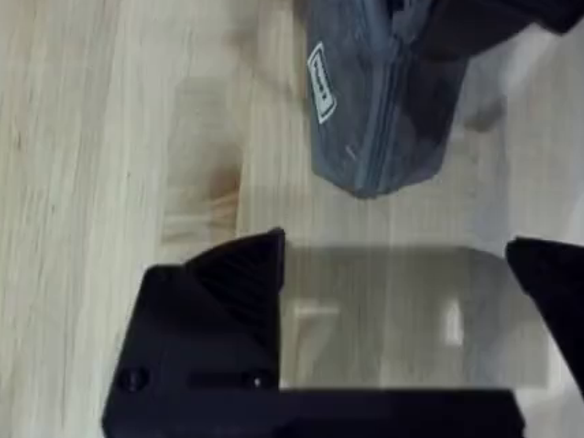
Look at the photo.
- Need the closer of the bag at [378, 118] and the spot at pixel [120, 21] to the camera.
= bag at [378, 118]
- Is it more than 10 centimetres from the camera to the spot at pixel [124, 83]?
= Yes.
